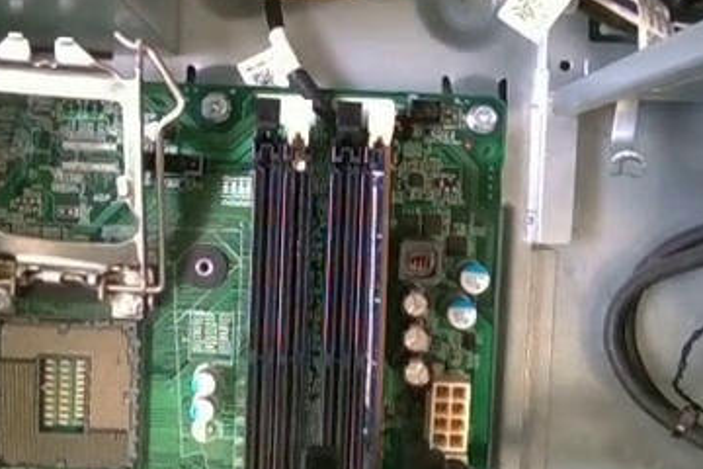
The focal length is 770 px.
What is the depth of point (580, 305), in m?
0.230
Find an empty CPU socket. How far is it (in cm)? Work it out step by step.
Position in the image: (63, 403)
Edges: (60, 467), (68, 325)
Size in the image = √((68 − 60)² + (467 − 325)²) = 142 px
True size ≈ 4.0 cm
Depth = focal length × true size ÷ size in the image = 770 × 4.0 ÷ 142 = 21.7 cm
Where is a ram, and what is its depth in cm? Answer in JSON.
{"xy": [373, 299], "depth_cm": 20.0}
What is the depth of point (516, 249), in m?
0.223
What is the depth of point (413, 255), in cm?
20.5
